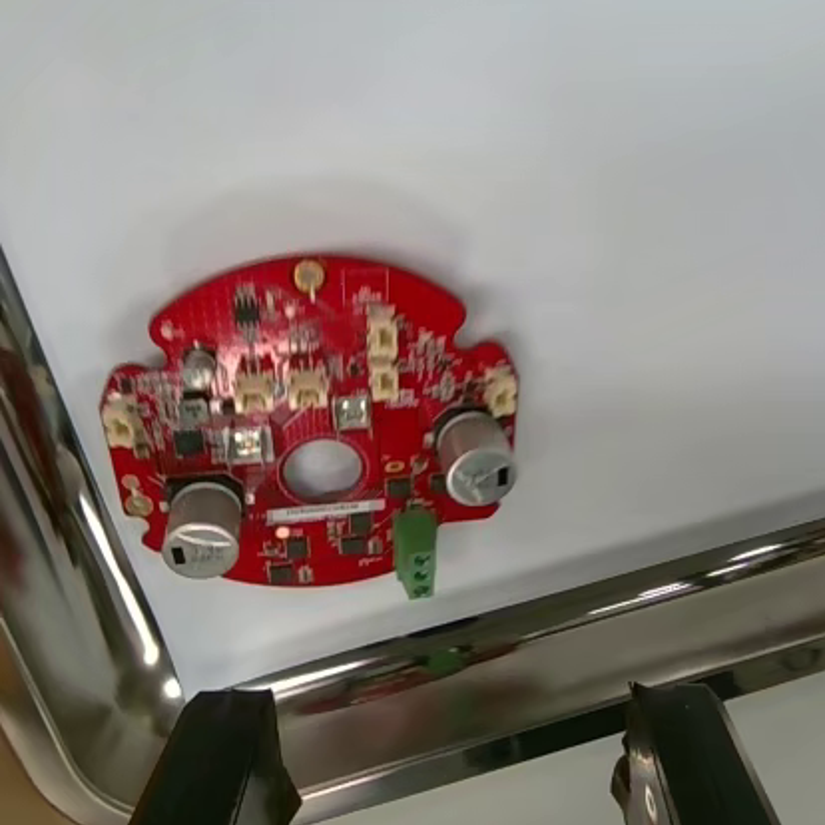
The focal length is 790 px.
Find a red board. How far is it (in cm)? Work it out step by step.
Location: (260, 337)
Edges: (104, 419), (513, 419)
Span in the image = 513 - 104 = 409 px
Physical span ≈ 8.9 cm
Distance from the camera = focal length · physical span / span in the image = 790 · 8.9 / 409 = 17.2 cm
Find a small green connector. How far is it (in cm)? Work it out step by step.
Location: (413, 537)
Edges: (414, 507), (414, 598)
Span in the image = 598 - 507 = 91 px
Physical span ≈ 2.2 cm
Distance from the camera = focal length · physical span / span in the image = 790 · 2.2 / 91 = 19.1 cm
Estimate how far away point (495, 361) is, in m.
0.177
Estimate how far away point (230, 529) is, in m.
0.168
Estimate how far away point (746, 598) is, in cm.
21.0
